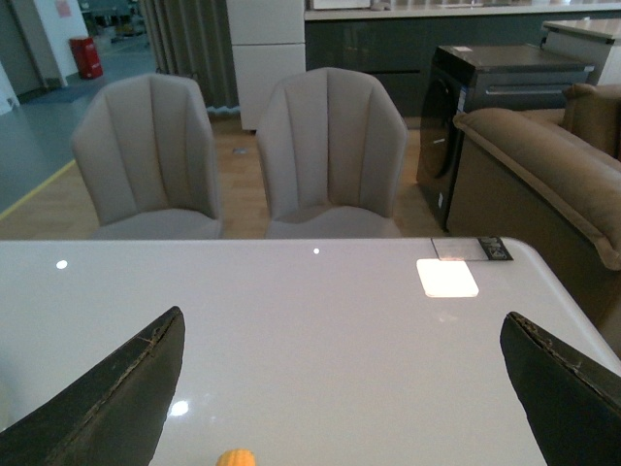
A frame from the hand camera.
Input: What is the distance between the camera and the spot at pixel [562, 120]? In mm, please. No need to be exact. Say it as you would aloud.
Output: One thousand six hundred millimetres.
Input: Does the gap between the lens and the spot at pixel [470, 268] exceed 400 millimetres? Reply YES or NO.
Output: YES.
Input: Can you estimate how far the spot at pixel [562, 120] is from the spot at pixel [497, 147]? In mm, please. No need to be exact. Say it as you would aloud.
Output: Three hundred ninety-five millimetres.
